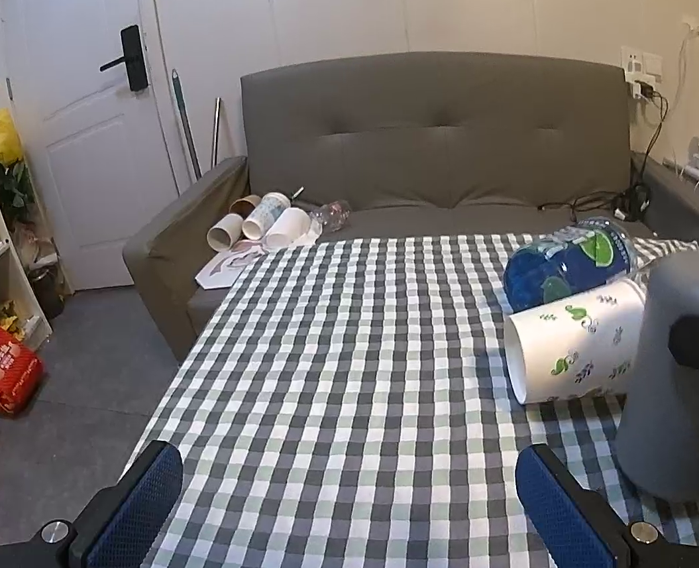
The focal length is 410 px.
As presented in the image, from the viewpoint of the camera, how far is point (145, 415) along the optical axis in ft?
3.248

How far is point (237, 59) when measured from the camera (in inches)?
45.05

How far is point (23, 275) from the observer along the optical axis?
1.291 m

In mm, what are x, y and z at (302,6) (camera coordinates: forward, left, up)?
(1040, 141, 858)

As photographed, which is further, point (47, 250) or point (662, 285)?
point (47, 250)

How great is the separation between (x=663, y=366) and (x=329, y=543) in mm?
167

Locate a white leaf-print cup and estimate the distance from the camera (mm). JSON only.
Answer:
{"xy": [576, 340], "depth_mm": 188}

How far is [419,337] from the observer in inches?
11.51

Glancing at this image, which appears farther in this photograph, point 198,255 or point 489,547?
point 198,255

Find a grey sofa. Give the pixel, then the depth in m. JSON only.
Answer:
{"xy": [430, 155], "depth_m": 1.094}

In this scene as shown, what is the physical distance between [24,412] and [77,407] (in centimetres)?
26.0

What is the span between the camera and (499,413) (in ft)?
0.719

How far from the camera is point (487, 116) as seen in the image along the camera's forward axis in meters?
1.032

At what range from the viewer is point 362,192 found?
3.802 ft

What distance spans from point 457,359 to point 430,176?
93.1 cm

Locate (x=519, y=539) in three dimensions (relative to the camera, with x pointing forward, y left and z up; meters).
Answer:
(0.148, -0.079, -0.114)

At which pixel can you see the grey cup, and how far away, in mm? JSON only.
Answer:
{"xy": [688, 380], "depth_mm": 117}

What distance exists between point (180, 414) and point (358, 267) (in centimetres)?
22.0

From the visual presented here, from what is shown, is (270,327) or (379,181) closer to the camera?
(270,327)

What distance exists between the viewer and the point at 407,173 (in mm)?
1121
